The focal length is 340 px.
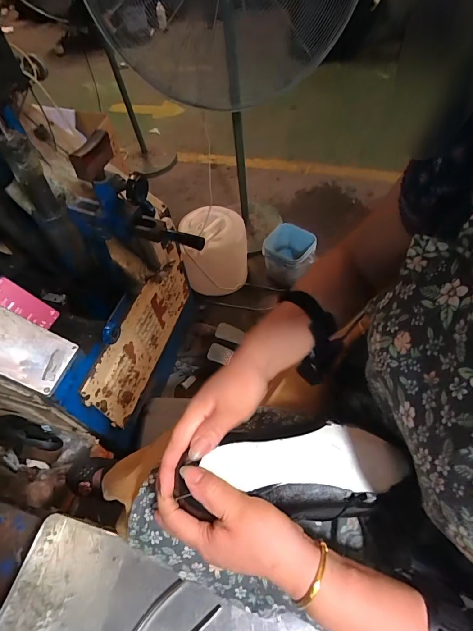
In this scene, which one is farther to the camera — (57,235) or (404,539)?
(57,235)

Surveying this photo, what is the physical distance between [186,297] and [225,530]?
3.670 ft

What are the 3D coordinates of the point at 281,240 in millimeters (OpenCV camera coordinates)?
(221, -367, 1674)

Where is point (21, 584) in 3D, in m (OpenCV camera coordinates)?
(-0.283, 0.354, 0.451)

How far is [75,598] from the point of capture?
17.31 inches

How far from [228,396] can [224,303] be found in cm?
131.1

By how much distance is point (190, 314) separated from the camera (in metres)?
1.564

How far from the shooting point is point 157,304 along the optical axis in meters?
1.139

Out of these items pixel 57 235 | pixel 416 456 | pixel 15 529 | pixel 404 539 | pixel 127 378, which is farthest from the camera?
pixel 127 378

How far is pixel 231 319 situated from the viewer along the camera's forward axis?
1626mm

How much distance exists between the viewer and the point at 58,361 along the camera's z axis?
0.777 m

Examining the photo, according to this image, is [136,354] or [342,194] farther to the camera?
[342,194]

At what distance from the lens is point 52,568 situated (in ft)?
1.501

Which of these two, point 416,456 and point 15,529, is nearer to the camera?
point 416,456

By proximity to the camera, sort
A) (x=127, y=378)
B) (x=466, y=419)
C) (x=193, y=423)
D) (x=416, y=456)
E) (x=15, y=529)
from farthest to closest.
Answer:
(x=127, y=378) → (x=15, y=529) → (x=193, y=423) → (x=416, y=456) → (x=466, y=419)

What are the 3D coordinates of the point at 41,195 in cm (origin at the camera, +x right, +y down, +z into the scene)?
(-40.3, -24.7, 70.6)

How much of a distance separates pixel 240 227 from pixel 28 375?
3.521ft

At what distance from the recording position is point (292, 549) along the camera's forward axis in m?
0.273

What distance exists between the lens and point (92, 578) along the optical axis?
0.448 m

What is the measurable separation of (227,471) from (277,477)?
0.049 metres

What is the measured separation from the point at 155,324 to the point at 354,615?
0.944m

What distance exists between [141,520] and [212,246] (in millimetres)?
1183

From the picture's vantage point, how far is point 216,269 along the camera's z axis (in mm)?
1509
